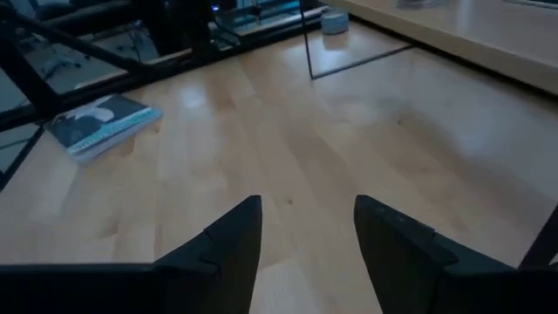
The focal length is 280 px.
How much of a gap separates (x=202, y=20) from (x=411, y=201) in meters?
0.577

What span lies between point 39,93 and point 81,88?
8.8 cm

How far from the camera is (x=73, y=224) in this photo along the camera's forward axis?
333mm

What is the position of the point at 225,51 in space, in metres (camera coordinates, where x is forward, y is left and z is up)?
(0.667, 0.133, 0.252)

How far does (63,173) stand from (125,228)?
20.7cm

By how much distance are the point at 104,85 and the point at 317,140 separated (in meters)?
0.568

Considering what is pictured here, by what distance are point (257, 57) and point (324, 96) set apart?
10.43 inches

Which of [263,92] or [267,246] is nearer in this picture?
[267,246]

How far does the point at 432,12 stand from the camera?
0.207 meters

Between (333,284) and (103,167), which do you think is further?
(103,167)

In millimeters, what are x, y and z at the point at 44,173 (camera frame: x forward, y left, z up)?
(440, 373, -23)

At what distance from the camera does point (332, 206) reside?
0.277 m

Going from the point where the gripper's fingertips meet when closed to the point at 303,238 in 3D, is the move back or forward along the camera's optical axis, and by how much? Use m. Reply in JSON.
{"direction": "forward", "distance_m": 0.146}

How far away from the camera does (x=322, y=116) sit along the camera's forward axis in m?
0.401

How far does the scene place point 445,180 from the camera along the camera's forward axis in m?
0.273

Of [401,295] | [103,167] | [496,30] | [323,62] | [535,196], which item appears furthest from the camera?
[323,62]

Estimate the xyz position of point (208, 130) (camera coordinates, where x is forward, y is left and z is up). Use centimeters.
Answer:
(43.5, 11.2, 4.3)

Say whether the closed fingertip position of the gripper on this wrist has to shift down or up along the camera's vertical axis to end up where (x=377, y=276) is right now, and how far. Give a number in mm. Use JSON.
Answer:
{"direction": "down", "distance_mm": 18}

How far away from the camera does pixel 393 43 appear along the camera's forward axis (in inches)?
21.49

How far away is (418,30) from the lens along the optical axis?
0.658ft

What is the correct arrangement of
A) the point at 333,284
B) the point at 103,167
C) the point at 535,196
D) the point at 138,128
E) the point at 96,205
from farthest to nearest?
the point at 138,128 > the point at 103,167 > the point at 96,205 > the point at 535,196 > the point at 333,284

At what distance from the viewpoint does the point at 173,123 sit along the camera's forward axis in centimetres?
47.7

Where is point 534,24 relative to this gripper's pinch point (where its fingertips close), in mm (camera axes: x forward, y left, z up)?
(49, -132, 94)

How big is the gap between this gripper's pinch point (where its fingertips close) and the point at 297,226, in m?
0.164

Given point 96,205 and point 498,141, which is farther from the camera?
point 96,205

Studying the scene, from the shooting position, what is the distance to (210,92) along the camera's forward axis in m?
0.546
